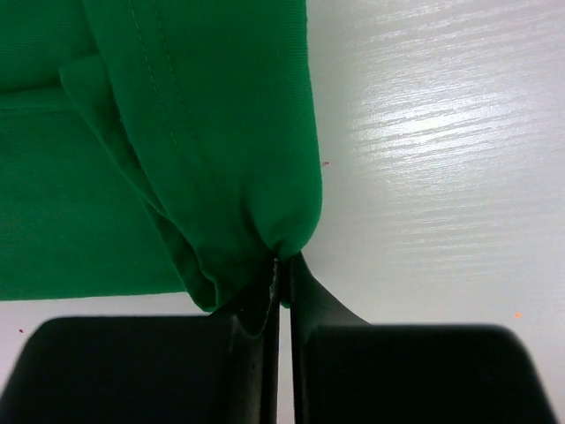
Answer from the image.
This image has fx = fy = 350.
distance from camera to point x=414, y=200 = 136 millimetres
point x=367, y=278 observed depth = 156 millimetres
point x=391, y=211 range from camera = 139 millimetres
